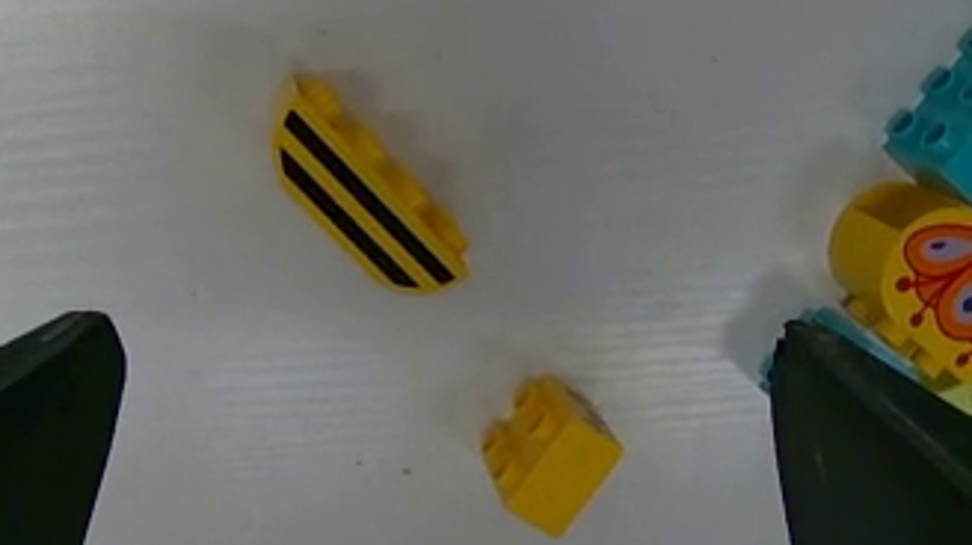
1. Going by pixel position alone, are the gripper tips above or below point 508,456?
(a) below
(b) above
b
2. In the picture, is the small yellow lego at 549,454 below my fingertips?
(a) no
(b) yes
b
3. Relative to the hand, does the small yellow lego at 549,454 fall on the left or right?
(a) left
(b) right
b
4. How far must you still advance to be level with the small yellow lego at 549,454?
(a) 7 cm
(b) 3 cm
a
